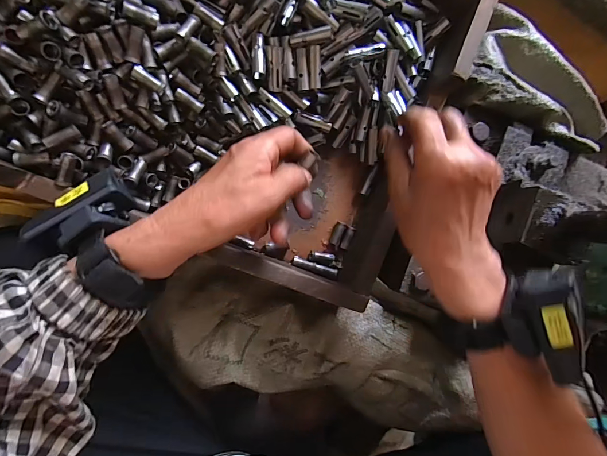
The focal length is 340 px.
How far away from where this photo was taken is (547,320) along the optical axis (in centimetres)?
22.0

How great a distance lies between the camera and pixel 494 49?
1.152 feet

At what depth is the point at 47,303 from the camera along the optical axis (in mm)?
203

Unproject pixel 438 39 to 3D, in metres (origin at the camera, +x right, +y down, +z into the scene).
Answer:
(0.133, -0.187, 0.336)

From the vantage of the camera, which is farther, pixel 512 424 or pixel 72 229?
pixel 512 424

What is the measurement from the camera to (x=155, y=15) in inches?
9.86

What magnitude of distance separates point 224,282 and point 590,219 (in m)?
0.308

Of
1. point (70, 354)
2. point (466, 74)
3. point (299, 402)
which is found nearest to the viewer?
point (70, 354)

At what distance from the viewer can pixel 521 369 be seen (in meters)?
0.242

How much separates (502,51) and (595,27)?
0.219 meters

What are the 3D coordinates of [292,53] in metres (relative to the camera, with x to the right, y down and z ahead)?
(-0.010, -0.158, 0.304)

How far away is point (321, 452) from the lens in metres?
0.559

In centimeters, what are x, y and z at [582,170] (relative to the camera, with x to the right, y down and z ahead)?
(30.7, -6.4, 38.0)

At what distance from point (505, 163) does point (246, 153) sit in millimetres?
269

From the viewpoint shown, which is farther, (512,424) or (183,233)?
(512,424)

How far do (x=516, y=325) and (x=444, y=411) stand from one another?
0.700ft

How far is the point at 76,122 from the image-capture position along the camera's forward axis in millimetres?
254

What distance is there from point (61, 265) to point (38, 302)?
2.6cm

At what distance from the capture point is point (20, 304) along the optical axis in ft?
0.686

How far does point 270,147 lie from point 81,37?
0.520 feet

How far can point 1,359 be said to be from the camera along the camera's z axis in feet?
0.620

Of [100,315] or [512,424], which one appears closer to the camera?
[100,315]

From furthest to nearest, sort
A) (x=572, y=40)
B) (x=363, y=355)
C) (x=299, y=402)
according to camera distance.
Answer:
(x=299, y=402) > (x=572, y=40) > (x=363, y=355)
